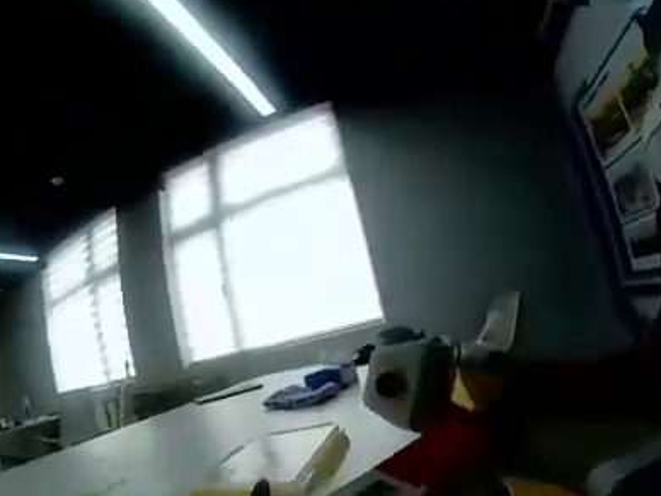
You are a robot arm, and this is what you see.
Quick one: depth of the yellow-edged tray at <285, 459>? Round it.
0.4 m

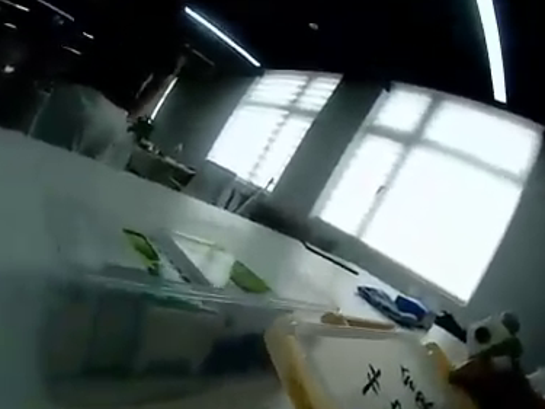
Quick one: depth of point <243, 162>? Round it.
4.1 m

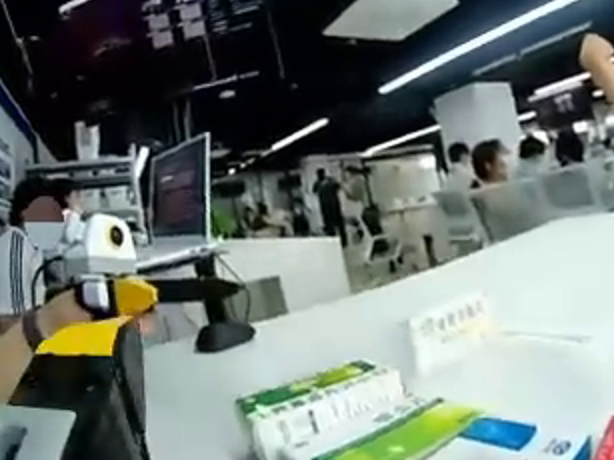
Quick one: depth of the green-topped box at <323, 409>? Round it.
0.3 m

